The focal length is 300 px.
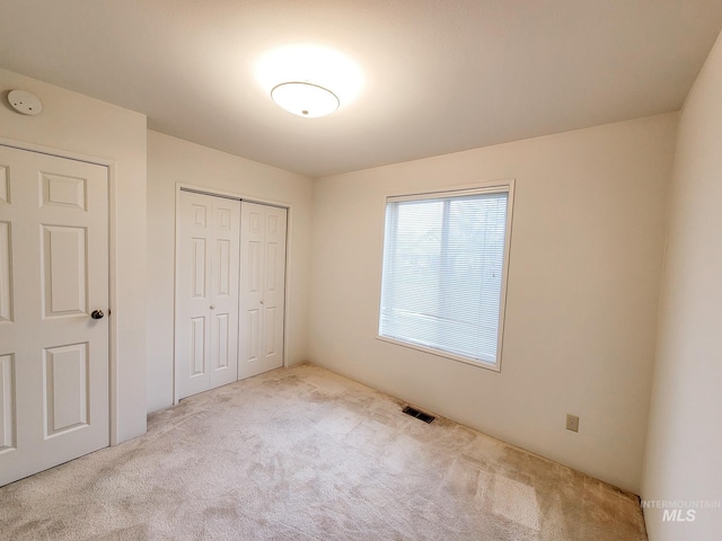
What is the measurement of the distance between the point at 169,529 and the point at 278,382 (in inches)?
70.8

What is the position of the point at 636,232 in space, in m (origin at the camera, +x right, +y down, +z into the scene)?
(1.75, -0.24, 1.88)

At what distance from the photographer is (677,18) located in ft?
3.65

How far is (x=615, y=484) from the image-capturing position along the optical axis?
1951 mm

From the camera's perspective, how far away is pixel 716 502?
91cm

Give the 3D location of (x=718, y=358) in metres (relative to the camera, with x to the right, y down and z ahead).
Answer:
(1.21, 0.30, 1.00)

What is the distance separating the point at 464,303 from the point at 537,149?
1.35m

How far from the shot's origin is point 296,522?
1.60 meters

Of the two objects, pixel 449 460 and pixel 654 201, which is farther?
pixel 449 460

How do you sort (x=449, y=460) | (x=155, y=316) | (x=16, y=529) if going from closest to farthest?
(x=16, y=529), (x=449, y=460), (x=155, y=316)

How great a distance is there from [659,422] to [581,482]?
0.71m

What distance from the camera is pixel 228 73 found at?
5.23 feet

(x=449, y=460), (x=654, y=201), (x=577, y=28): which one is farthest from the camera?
(x=449, y=460)

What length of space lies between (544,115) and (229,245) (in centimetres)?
292

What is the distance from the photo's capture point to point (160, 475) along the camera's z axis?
73.8 inches

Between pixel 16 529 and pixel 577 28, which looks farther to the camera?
pixel 16 529

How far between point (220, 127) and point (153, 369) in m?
2.13

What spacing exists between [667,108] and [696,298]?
4.06 ft

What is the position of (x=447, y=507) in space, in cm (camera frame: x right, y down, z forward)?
(51, 140, 174)

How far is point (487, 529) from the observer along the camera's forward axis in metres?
1.61

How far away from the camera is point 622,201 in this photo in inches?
75.5

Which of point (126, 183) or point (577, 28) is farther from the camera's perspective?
point (126, 183)

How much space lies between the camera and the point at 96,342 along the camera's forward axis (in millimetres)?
2039
